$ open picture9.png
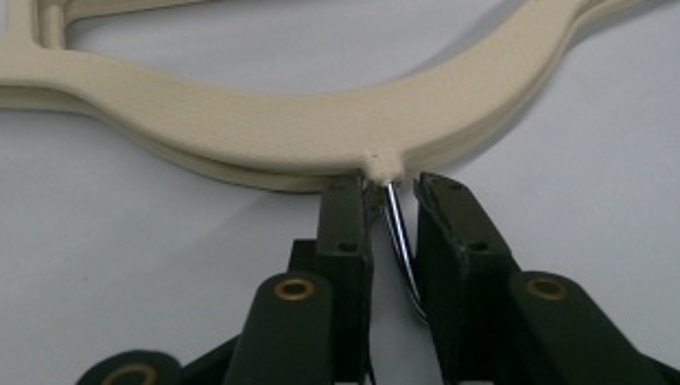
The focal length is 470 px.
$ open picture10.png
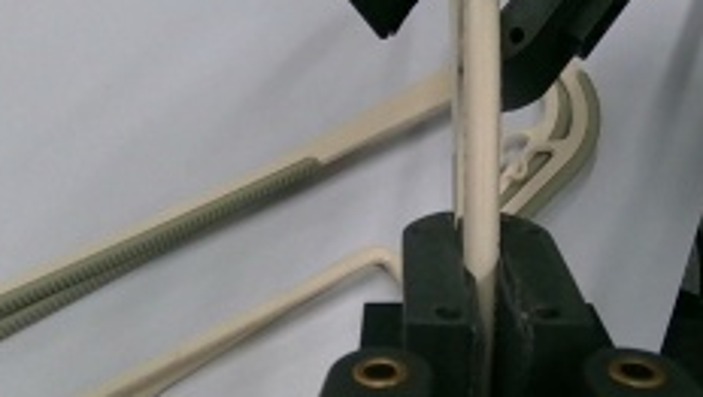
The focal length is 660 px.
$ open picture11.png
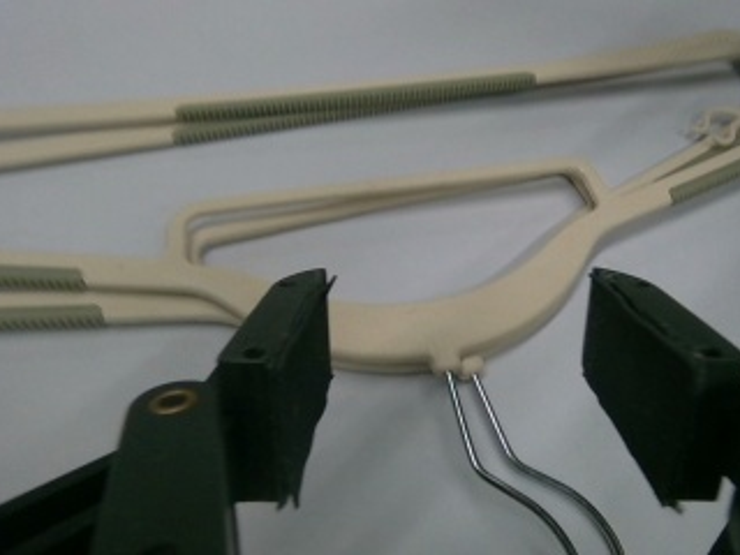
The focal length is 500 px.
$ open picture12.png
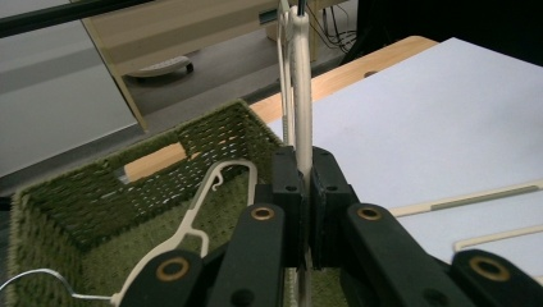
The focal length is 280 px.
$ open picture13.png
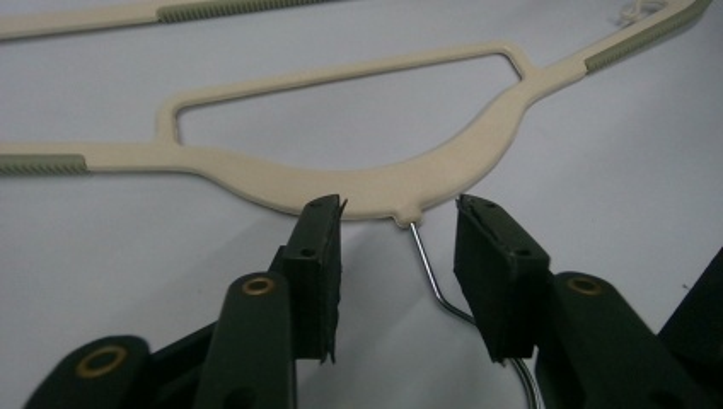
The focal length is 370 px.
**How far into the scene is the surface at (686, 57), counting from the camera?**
17.2 centimetres

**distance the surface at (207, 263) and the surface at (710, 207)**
17.9 centimetres

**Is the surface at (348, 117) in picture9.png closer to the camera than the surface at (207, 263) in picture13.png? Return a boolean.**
true

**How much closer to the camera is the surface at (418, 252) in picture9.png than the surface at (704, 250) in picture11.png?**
8.6 centimetres

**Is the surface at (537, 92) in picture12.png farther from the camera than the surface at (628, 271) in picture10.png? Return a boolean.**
true

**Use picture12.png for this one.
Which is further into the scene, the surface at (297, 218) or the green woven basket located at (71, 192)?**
the green woven basket located at (71, 192)

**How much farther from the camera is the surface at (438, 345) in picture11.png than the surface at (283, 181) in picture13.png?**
2.2 centimetres

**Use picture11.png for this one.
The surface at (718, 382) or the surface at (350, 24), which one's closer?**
the surface at (718, 382)

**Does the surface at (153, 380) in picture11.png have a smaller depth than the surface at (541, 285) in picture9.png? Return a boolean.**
false

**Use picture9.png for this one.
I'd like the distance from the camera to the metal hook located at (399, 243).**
9.2 centimetres

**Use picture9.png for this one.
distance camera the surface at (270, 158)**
10.5 centimetres

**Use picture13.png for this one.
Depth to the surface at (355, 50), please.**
16.2 centimetres

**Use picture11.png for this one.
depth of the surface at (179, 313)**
15.5 centimetres

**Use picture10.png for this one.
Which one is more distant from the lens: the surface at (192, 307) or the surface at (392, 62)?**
the surface at (392, 62)

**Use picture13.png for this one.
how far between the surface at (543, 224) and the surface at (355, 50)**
10.5 centimetres

